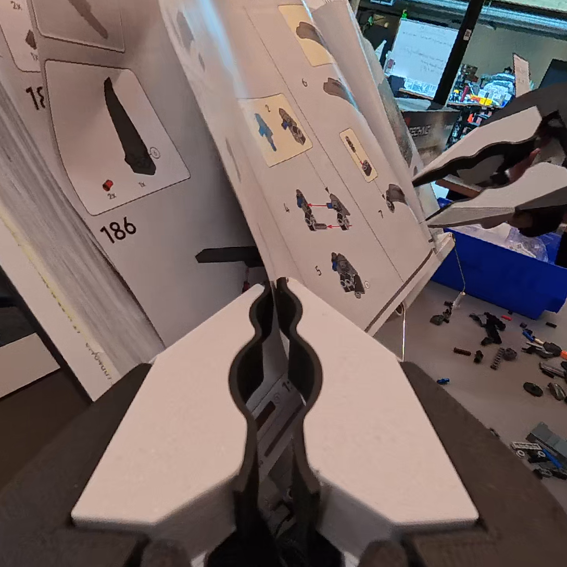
* **est. distance the surface at x=545, y=412 to the surface at x=163, y=487:** 574 mm
* **the surface at x=163, y=487 z-depth:** 64 mm
* **distance camera to the surface at x=545, y=412:** 508 mm
* **distance between the surface at x=125, y=556 and the surface at x=38, y=313:** 104 mm
* **camera depth of the surface at x=314, y=501:** 67 mm
* **depth at the surface at x=125, y=556:** 55 mm
* **the surface at x=38, y=313 distance to camera:** 136 mm
* **the surface at x=421, y=423 depth estimate:** 78 mm
